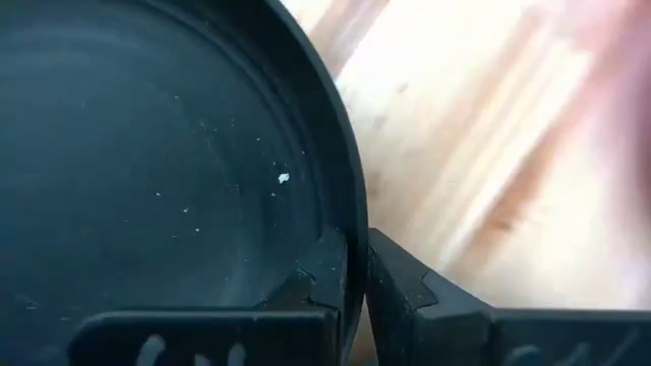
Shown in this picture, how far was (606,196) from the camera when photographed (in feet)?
0.494

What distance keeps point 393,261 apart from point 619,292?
14.7cm

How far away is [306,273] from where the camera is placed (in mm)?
71

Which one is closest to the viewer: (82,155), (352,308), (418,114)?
(352,308)

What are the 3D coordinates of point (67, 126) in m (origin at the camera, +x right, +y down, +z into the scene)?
(-0.092, -0.021, 0.116)

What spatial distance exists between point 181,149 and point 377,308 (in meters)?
0.087

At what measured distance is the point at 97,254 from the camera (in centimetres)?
12.0

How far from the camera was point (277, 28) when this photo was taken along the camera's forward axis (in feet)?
0.324

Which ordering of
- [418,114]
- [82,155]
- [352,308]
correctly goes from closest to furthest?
[352,308] → [82,155] → [418,114]

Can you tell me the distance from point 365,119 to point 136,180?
0.092m

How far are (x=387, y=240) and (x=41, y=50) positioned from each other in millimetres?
133

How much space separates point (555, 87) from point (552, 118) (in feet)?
0.047

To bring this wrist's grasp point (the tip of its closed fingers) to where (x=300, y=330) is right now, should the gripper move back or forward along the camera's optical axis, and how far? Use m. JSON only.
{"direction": "back", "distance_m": 0.075}

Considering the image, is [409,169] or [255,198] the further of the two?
[409,169]

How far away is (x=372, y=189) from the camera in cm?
14.4

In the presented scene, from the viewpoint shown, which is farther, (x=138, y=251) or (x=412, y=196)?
(x=412, y=196)

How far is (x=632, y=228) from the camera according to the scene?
152 mm

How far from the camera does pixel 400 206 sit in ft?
0.485

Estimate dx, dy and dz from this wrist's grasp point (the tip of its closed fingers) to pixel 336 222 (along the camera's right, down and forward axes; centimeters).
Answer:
(-0.7, -0.7, 0.0)

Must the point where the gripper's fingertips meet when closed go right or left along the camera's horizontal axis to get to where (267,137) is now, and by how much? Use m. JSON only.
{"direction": "left", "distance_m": 0.032}

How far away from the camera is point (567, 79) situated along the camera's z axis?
0.503 feet

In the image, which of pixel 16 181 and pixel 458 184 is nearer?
pixel 16 181

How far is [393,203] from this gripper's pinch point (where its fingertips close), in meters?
0.043

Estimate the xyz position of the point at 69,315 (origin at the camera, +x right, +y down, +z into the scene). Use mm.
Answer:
(-96, 49, 122)

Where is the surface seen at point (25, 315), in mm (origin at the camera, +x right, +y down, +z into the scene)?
(-112, 48, 121)

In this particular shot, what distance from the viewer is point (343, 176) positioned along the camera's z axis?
0.342ft

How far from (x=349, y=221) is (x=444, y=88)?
0.082 meters
